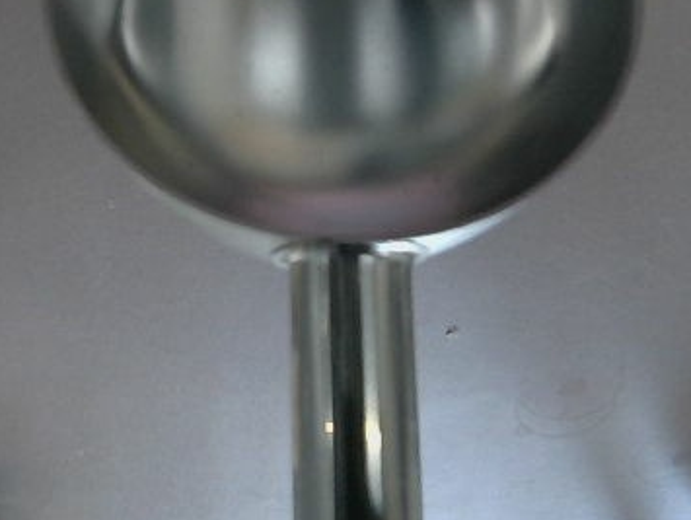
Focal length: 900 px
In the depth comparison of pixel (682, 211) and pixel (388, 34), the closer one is pixel (388, 34).
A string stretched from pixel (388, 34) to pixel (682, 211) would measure 345 millimeters.
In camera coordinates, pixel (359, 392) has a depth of 109 millimeters.
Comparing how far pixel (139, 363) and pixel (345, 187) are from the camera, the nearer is pixel (345, 187).
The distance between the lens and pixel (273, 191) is 145 millimeters.
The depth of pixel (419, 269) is 467 millimeters.
